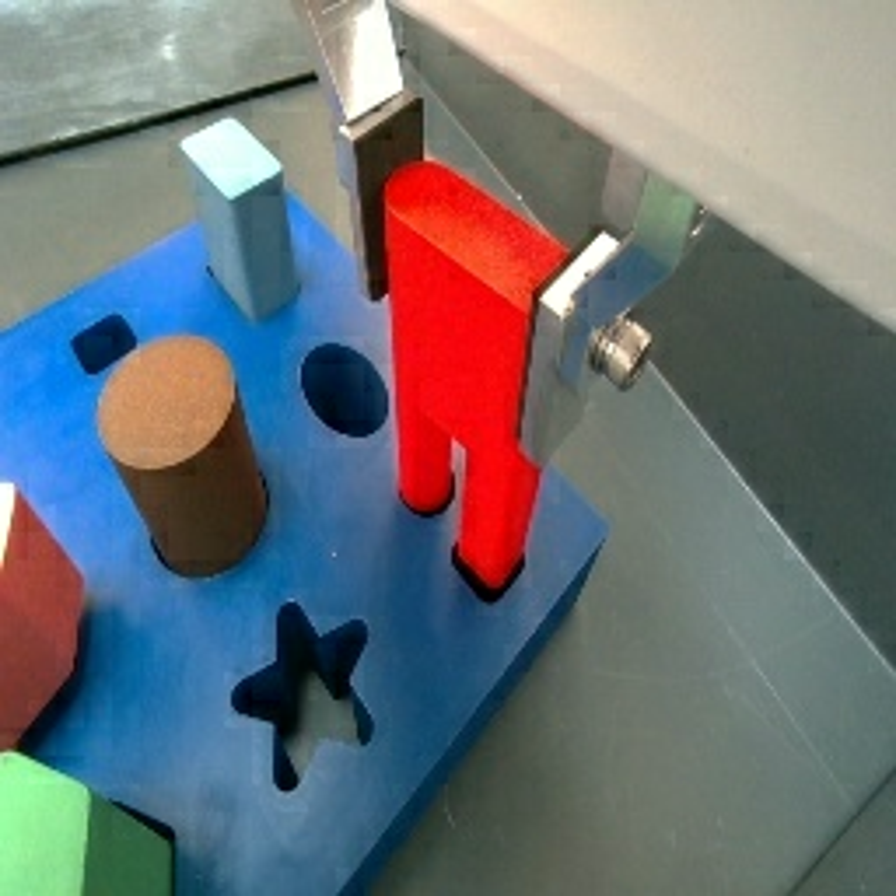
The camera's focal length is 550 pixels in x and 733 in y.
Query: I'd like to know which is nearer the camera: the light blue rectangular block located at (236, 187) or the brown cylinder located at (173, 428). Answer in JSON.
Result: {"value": "brown cylinder"}
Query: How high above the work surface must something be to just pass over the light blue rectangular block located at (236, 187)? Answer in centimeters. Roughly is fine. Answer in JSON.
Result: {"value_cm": 10}
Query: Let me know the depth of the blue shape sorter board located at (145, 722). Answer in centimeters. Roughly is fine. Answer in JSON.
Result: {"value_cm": 17}
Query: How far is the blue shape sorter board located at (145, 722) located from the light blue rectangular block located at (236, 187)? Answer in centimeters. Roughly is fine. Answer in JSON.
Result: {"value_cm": 15}
